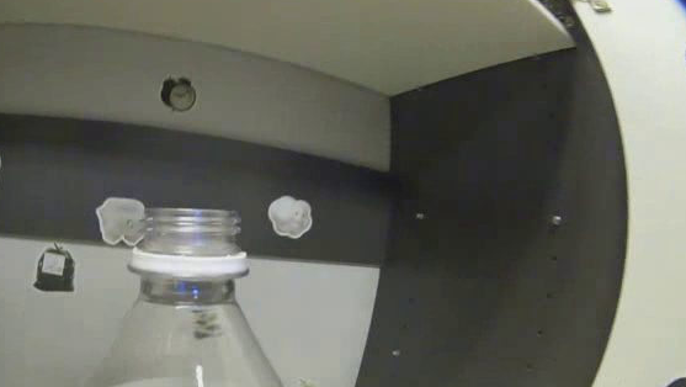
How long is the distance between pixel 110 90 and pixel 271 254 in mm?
226

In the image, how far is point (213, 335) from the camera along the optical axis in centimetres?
9.3

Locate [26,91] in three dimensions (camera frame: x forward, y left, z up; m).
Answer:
(0.242, 0.247, 0.112)

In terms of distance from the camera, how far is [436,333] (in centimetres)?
35.8

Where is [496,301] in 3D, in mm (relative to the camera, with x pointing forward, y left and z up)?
(315, -141, -93)

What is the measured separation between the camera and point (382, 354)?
16.03 inches

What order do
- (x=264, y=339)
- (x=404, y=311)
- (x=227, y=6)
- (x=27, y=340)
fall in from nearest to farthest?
(x=27, y=340) < (x=227, y=6) < (x=264, y=339) < (x=404, y=311)

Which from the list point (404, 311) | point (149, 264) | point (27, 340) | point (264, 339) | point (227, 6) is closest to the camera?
point (149, 264)

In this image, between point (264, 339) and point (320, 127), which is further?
point (320, 127)

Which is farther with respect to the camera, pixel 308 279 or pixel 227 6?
pixel 308 279

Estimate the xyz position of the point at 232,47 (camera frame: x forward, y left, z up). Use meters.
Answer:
(0.366, 0.097, 0.170)

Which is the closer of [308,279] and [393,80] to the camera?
[308,279]

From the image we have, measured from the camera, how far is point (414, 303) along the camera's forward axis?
39.5 centimetres

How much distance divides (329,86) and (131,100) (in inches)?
8.56

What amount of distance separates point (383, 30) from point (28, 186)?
341 millimetres

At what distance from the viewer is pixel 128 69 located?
0.30 metres

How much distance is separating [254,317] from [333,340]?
10.6 centimetres

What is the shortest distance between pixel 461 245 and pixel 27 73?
42.5 cm

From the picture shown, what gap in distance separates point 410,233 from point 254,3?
11.54 inches

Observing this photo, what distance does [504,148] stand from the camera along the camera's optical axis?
0.34 meters

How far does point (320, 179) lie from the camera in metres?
0.41

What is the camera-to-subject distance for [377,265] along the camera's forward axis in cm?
44.5

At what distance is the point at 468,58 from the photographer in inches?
14.37
